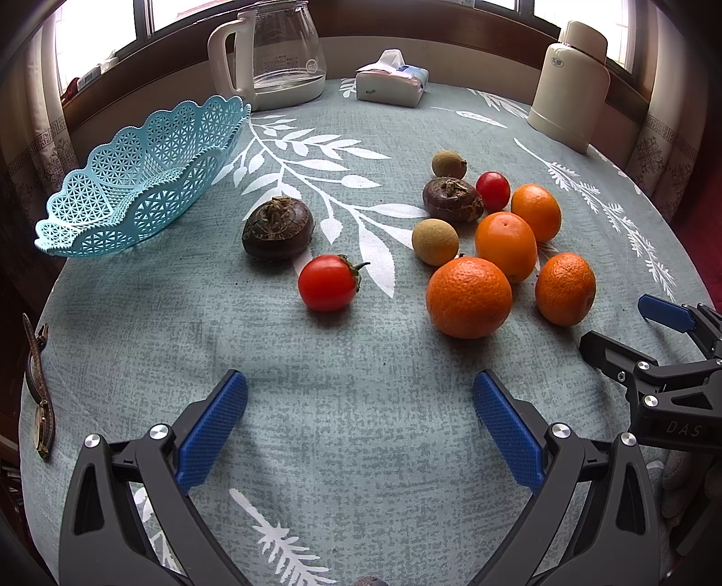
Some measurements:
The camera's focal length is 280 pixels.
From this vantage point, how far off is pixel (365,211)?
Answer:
17.9 cm
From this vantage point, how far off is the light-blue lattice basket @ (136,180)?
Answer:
20.5 cm
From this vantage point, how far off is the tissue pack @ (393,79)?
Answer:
30.1 cm
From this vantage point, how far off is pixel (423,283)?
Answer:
14.7 cm
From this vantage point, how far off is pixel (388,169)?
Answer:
21.3 cm
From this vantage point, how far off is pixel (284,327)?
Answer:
12.7 cm
